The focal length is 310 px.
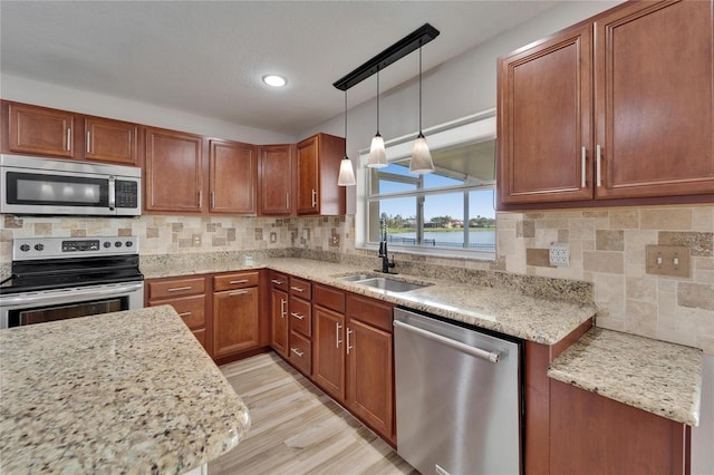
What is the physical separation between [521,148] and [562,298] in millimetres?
822

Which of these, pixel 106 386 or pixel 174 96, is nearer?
pixel 106 386

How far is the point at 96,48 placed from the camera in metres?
2.04

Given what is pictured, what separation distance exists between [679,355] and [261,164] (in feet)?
11.2

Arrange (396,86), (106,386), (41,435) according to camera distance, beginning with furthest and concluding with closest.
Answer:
1. (396,86)
2. (106,386)
3. (41,435)

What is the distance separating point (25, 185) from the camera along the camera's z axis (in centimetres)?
227

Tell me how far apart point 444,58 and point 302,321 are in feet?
7.49

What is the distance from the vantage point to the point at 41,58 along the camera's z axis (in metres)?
2.16

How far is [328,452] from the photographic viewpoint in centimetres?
184

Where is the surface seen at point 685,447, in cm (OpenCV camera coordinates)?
(97, 62, 92)

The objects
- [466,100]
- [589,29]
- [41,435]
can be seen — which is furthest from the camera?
[466,100]

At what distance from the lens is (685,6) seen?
1065mm

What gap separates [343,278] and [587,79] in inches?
76.4

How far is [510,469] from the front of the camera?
126 cm

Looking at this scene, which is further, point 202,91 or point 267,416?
point 202,91

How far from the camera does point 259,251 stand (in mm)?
3791

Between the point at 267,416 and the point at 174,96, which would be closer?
the point at 267,416

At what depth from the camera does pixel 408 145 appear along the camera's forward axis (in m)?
2.62

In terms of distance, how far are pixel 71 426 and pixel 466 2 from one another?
2.24 m

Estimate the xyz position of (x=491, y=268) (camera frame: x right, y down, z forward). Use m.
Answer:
(0.85, 0.19, 1.97)

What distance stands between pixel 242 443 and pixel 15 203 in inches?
91.9

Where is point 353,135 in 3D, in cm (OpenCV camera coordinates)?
(-4, -102, 311)

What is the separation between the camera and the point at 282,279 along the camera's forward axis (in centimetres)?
293
